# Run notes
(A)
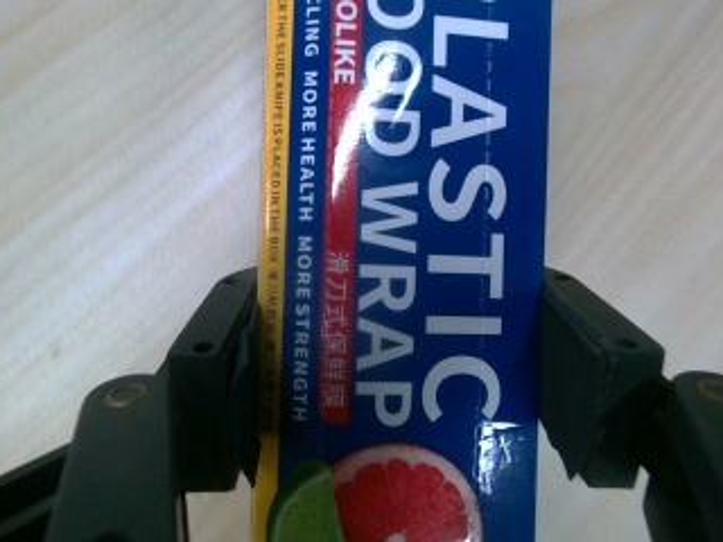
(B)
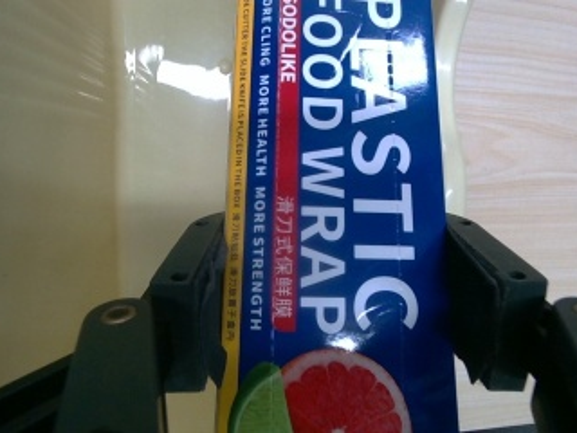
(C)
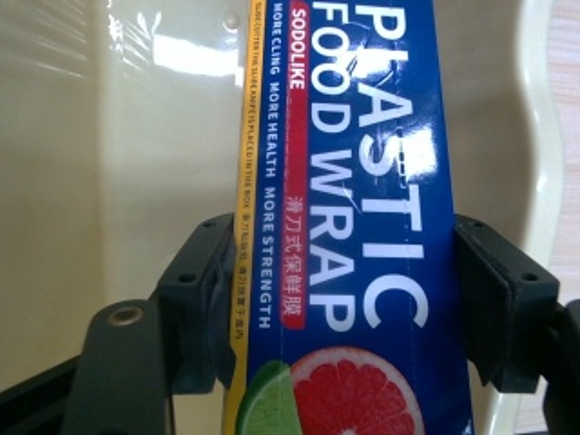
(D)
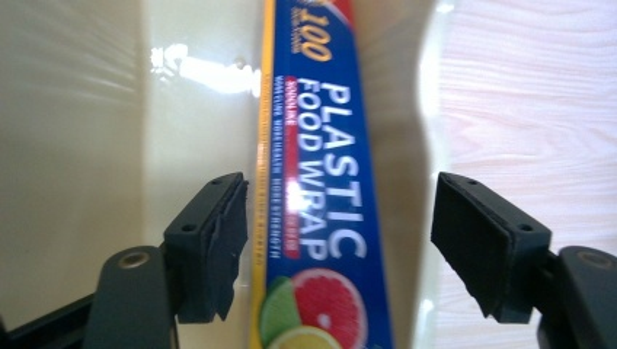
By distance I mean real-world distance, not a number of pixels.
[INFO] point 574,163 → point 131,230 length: 42.9 centimetres
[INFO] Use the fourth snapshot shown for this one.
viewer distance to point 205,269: 7.0 centimetres
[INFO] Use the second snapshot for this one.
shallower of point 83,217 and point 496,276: Point 496,276
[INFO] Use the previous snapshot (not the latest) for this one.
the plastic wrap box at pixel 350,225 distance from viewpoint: 9.1 centimetres
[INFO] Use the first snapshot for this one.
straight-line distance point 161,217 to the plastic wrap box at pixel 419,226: 7.7 centimetres
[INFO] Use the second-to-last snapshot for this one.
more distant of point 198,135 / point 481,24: Point 198,135
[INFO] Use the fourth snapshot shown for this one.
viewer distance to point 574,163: 33.7 centimetres
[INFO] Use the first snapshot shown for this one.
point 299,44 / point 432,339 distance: 5.9 centimetres
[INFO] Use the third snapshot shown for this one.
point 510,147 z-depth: 10.3 centimetres
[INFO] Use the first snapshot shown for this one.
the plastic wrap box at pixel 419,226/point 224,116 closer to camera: The plastic wrap box at pixel 419,226
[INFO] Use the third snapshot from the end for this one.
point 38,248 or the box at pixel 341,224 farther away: Point 38,248
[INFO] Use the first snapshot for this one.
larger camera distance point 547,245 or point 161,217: Point 547,245
